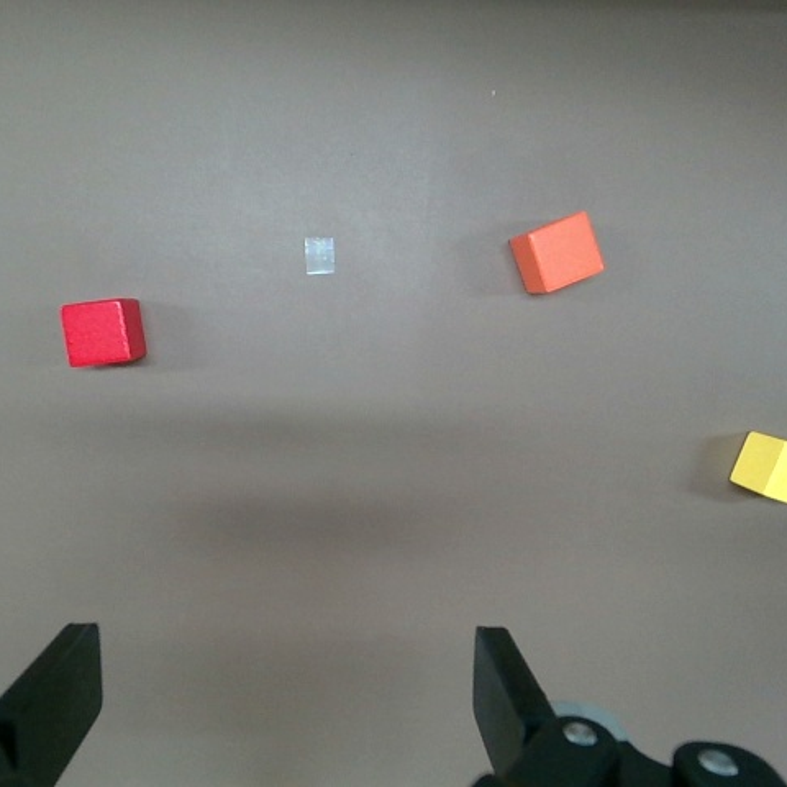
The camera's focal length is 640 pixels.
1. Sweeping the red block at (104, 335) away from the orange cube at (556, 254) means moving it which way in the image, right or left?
Left
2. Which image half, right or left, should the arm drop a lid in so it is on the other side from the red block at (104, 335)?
Right
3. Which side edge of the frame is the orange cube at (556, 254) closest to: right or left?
Right
